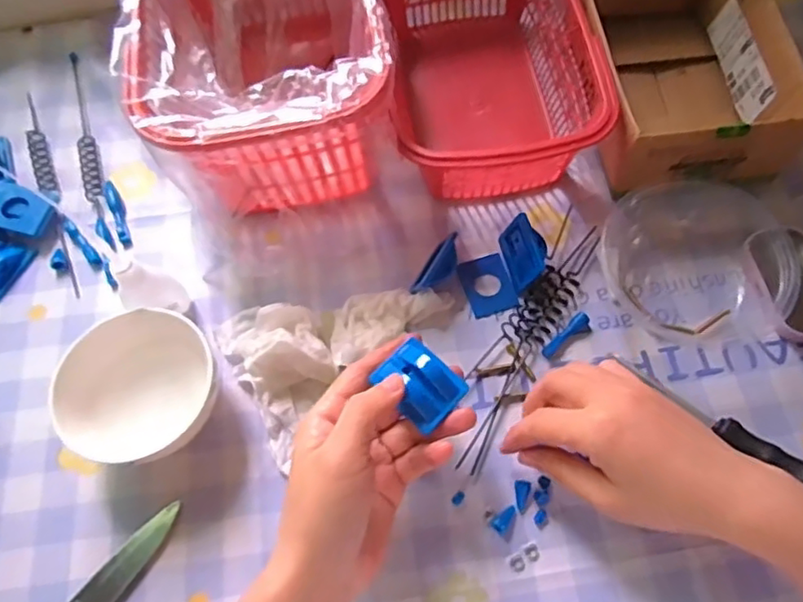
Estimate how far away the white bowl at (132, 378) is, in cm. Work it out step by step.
Edge pixels: (49, 389), (217, 389)
Physical span: about 10.1 cm
Span in the image = 217 - 49 = 168 px
Focal length: about 620 px
Distance from the camera = focal length * physical span / span in the image = 620 * 10.1 / 168 = 37.3 cm
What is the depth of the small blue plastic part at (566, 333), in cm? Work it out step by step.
Edge pixels: (546, 360), (589, 317)
Physical span: about 3.9 cm
Span in the image = sqrt((589 - 546)^2 + (360 - 317)^2) = 61 px
Distance from the camera = focal length * physical span / span in the image = 620 * 3.9 / 61 = 39.6 cm
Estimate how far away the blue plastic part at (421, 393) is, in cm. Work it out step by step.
Edge pixels: (391, 354), (451, 414)
Physical span: about 4.5 cm
Span in the image = sqrt((451 - 391)^2 + (414 - 354)^2) = 85 px
Distance from the camera = focal length * physical span / span in the image = 620 * 4.5 / 85 = 32.8 cm
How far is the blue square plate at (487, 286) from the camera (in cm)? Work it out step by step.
Edge pixels: (477, 258), (499, 314)
Physical span: about 4.1 cm
Span in the image = sqrt((499 - 477)^2 + (314 - 258)^2) = 60 px
Distance from the camera = focal length * physical span / span in the image = 620 * 4.1 / 60 = 42.4 cm
